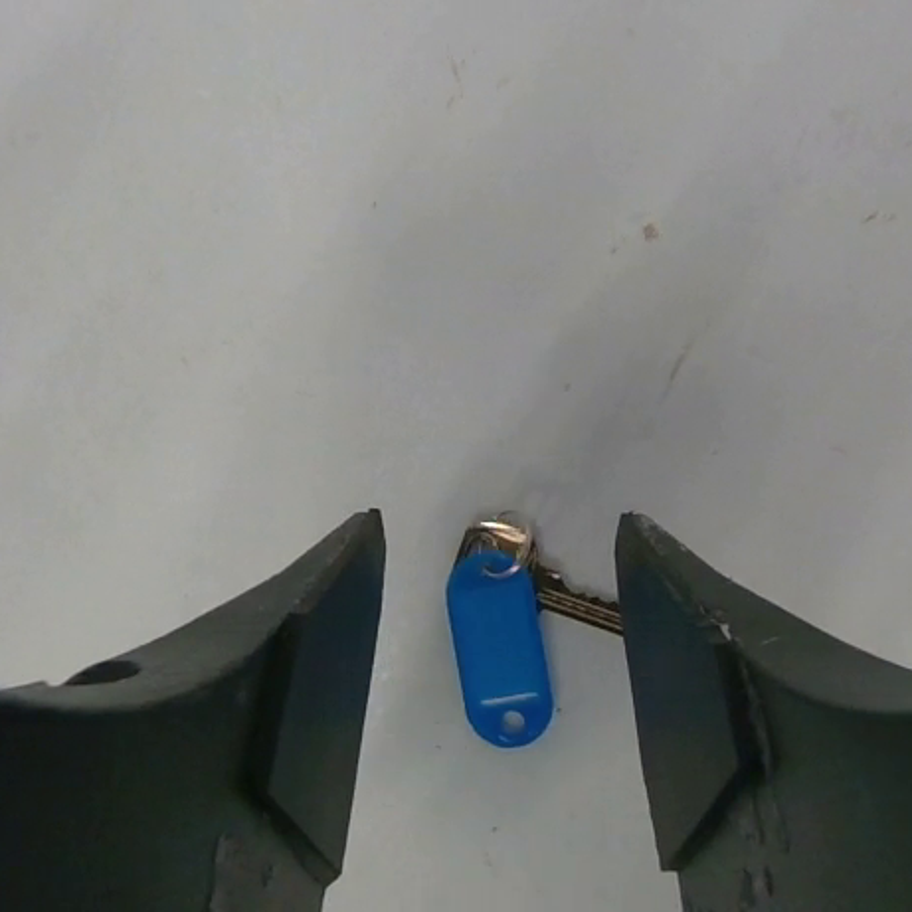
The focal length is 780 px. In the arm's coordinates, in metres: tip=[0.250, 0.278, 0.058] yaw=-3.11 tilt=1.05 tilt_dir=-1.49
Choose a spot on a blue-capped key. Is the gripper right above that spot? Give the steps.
Blue-capped key: pixel (503, 667)
Going straight down, the gripper lands at: (518, 540)
Offset right in the image ≈ -0.004 m
Offset up in the image ≈ -0.031 m
Image right, in the arm's axes = (cos(yaw), sin(yaw)) = (cos(-3.11), sin(-3.11)) = (-1.000, -0.032)
Image up, in the arm's axes = (-sin(yaw), cos(yaw)) = (0.032, -1.000)
Move = offset right * image right + offset up * image up = -0.004 * (-1.000, -0.032) + (-0.031) * (0.032, -1.000) = (0.003, 0.031) m
New position = tip + move = (0.250, 0.278) + (0.003, 0.031) = (0.253, 0.309) m
Distance to move = sqrt(0.003^2 + 0.031^2) = 0.031 m
Lined up (within 0.02 m)? 0.031 >= 0.02, so no
